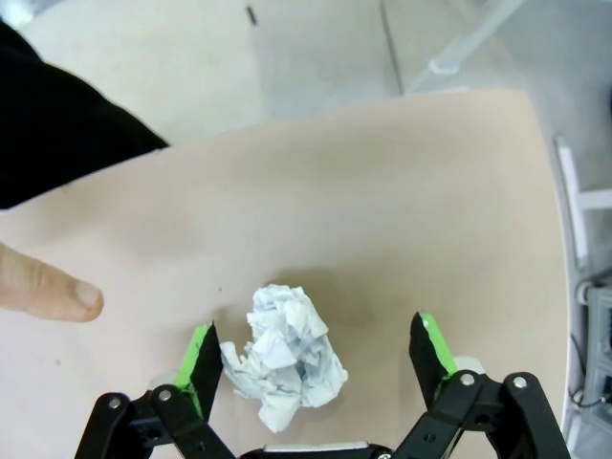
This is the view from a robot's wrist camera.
**The surface at 159,34 — depth? (in centimeters) Leave out the unit.**
101.0

**Depth reading at the surface at 142,102? (in centimeters) Leave out the unit.**
101.6

**Please give distance of the surface at 142,102 from the surface at 540,353. (in centimeters) Leave out the unit.**
120.5

**distance from camera to the surface at 490,316? (in centimeters) Leave out the unit.**
16.2

**how far between the surface at 380,272 and the surface at 159,34
(in centimeters) Leave out the unit.**
124.5

**Is the surface at 388,400 in excess of 9 cm from the lens? True or false?**
True

**Say the depth of the surface at 448,178. (in centimeters) Leave out the unit.**
15.9

